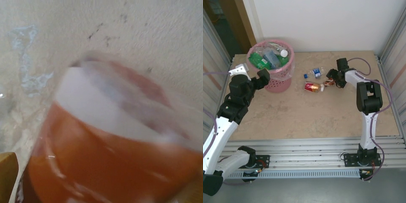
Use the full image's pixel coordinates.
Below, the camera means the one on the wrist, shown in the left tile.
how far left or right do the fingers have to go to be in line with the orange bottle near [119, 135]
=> Estimate: 0.012 m right.
